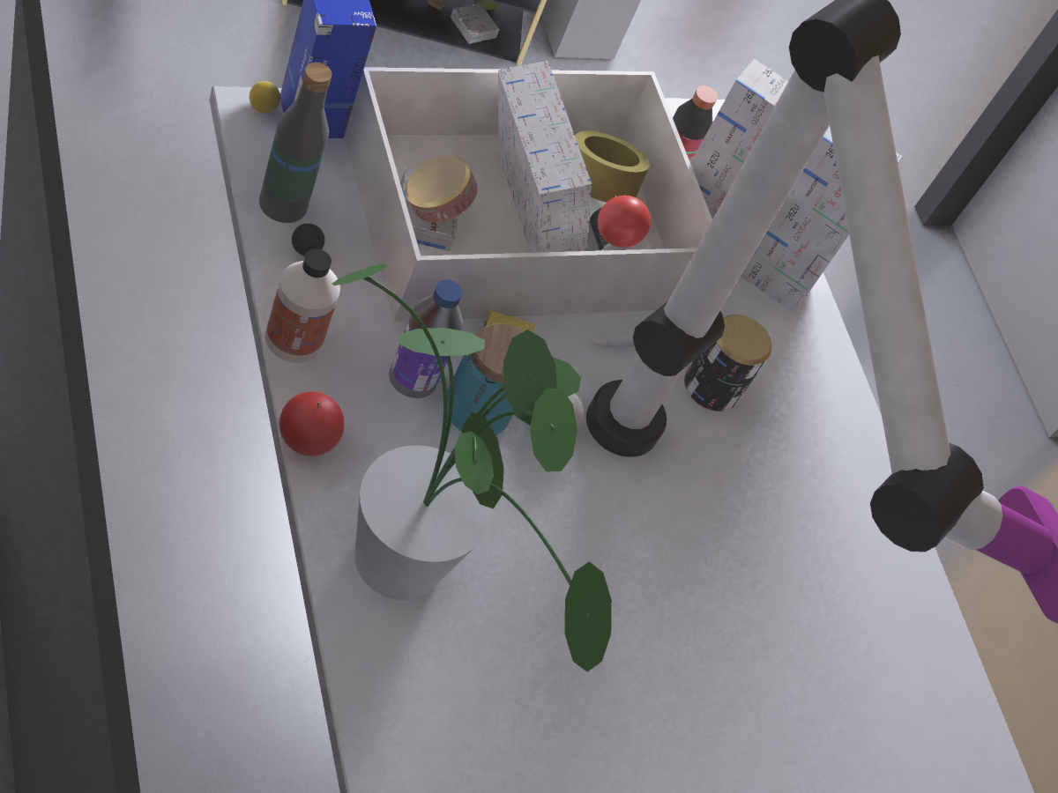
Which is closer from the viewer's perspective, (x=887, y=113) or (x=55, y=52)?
(x=887, y=113)

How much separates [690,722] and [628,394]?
38.1cm

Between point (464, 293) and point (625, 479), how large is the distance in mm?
293

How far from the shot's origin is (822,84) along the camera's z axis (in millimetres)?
1529

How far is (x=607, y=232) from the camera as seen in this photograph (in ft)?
6.780

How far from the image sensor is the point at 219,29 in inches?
136.48

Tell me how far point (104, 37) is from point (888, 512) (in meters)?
2.347

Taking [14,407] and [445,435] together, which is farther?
[14,407]

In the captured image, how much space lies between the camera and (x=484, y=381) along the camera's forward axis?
187.7 cm

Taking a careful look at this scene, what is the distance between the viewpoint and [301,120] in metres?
1.932

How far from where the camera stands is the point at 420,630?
5.909 ft

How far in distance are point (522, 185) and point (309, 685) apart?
101.3cm

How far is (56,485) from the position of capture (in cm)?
177.0

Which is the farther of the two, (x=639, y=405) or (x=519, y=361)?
(x=639, y=405)

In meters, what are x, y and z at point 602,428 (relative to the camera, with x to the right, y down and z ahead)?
(0.087, 0.038, 1.985)

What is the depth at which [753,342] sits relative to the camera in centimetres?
202.2

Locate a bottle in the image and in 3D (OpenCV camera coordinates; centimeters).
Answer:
(423, 367), at (-12.0, -3.3, 192.0)

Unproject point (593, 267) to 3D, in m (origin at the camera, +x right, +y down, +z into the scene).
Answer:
(0.078, -0.156, 2.036)
